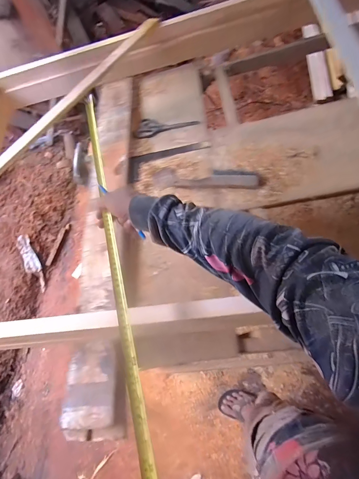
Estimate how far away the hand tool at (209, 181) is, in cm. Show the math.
Edges: (153, 178), (262, 178)
Actual span across the line of sight: about 30.0 cm
Span in pixels = 262 - 153 = 109 px
Focal length: about 290 px
Distance from the camera = focal length * actual span / span in pixels = 290 * 30.0 / 109 = 79.8 cm
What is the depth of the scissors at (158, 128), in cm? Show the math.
Edges: (134, 136), (199, 121)
Actual span across the line of sight: about 21.5 cm
Span in pixels = sqrt((199 - 134)^2 + (136 - 121)^2) = 67 px
Distance from the camera = focal length * actual span / span in pixels = 290 * 21.5 / 67 = 93.1 cm
